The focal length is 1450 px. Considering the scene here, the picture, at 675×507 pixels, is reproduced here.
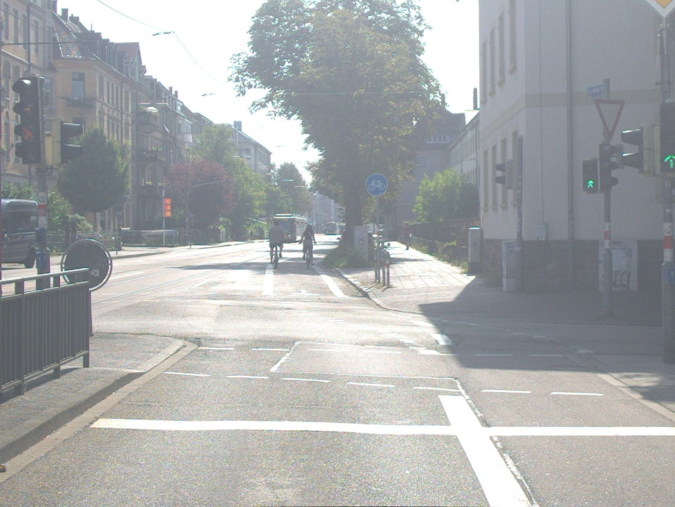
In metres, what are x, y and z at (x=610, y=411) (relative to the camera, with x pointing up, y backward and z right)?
(-1.41, -12.92, 2.45)

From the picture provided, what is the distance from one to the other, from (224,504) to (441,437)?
325 cm

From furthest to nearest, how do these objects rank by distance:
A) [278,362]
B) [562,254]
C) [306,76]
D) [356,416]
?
[306,76] → [562,254] → [278,362] → [356,416]

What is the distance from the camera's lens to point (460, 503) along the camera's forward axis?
841 centimetres

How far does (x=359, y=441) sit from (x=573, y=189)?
2003cm

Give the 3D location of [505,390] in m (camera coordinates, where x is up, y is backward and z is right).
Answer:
(-1.36, -14.52, 1.69)

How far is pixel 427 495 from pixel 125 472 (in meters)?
2.02

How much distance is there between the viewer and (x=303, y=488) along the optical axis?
8.68 m

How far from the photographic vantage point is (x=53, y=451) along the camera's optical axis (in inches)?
395

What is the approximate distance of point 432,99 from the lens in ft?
219

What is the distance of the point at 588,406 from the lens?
43.4 feet

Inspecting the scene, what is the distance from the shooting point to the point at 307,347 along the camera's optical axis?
18794mm

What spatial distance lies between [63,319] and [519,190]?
2363 cm

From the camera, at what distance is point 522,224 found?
113 feet

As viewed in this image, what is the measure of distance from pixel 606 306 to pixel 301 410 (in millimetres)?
15698

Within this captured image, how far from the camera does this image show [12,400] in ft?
38.1

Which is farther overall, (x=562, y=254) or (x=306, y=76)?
(x=306, y=76)

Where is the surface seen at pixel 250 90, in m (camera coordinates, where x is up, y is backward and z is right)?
(7.65, -68.45, -4.10)

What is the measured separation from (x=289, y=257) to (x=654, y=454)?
43391 millimetres

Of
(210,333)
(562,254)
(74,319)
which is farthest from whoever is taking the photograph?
(562,254)

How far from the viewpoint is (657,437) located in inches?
437

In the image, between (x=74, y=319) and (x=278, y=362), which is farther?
(x=278, y=362)
